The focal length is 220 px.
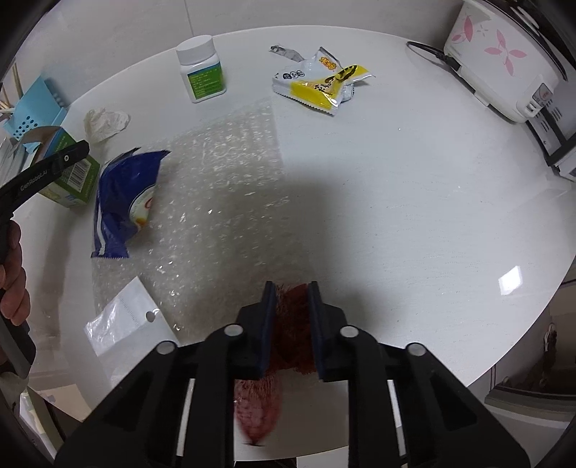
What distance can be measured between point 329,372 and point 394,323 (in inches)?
3.63

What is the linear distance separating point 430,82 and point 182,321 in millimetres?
412

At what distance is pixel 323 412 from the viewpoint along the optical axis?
0.114 metres

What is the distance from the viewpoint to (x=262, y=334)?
0.075 metres

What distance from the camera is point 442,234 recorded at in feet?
0.505

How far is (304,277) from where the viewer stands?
5.54 inches

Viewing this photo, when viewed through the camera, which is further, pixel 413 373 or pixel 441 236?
pixel 441 236

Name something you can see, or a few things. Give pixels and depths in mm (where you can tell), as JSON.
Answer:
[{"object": "snack wrapper", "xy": [320, 90], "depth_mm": 172}, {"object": "table", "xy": [414, 202], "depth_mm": 161}, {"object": "snack bag", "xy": [122, 202], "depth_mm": 113}, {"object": "cooker", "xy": [503, 57]}, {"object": "bottle", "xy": [201, 68], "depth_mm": 151}, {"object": "bubble wrap", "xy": [223, 179], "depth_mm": 160}]

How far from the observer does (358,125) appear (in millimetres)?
183

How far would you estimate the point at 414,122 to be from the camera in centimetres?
19.2

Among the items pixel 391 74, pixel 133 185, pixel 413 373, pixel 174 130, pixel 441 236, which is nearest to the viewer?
pixel 413 373

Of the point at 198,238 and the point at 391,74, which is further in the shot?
the point at 391,74

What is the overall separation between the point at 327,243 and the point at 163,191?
0.135m

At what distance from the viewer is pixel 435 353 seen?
126 mm

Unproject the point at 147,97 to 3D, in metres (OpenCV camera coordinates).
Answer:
(-0.189, -0.178, 0.199)

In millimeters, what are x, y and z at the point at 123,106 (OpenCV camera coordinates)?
(-232, -175, 197)

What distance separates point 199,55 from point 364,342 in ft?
0.786

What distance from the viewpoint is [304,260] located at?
0.144 meters
